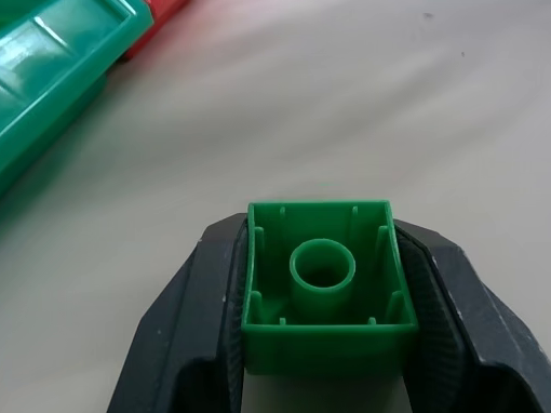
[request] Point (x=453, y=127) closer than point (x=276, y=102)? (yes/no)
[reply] Yes
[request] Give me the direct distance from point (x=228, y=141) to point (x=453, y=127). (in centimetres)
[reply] 7.4 cm
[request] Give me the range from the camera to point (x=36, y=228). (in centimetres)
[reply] 12.4 cm
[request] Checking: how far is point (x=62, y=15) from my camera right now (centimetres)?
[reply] 13.6 cm
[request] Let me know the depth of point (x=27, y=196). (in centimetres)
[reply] 13.4 cm
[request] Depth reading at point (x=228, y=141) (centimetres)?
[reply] 14.3 cm
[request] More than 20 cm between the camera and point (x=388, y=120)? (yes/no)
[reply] No
